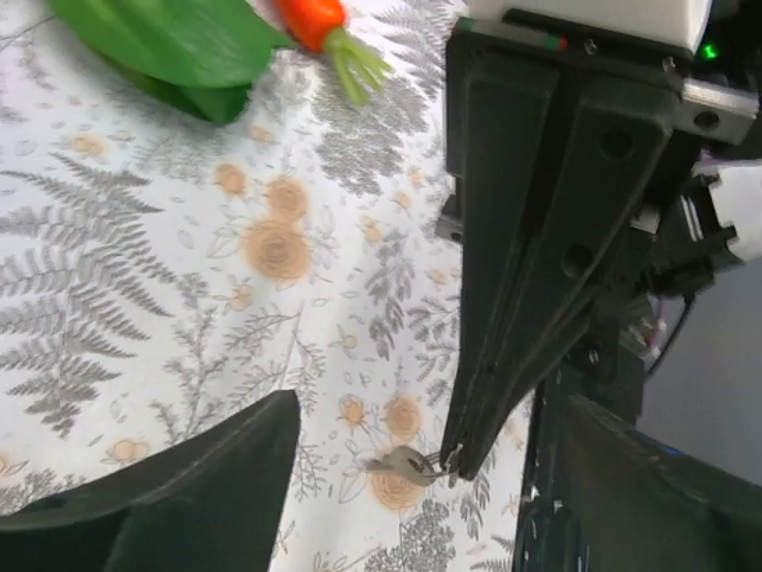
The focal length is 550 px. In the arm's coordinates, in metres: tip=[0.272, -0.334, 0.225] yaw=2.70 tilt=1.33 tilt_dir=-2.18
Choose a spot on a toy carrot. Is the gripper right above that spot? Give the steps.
Toy carrot: at (316, 21)
Where the gripper would land: (233, 487)
Gap right in the picture ≈ -0.001 m
Gap up in the picture ≈ 0.326 m
Picture right, in the arm's axes = (cos(yaw), sin(yaw)) = (cos(2.70), sin(2.70)) = (-0.904, 0.427)
Picture up, in the arm's axes = (-sin(yaw), cos(yaw)) = (-0.427, -0.904)
Move = gap right × picture right + gap up × picture up = -0.001 × (-0.904, 0.427) + 0.326 × (-0.427, -0.904) = (-0.138, -0.295) m
New position = tip + move = (0.272, -0.334) + (-0.138, -0.295) = (0.134, -0.629) m
Distance to move = √((-0.138)² + (-0.295)²) = 0.326 m
Lined up (within 0.02 m)? 0.326 ≥ 0.02, so no
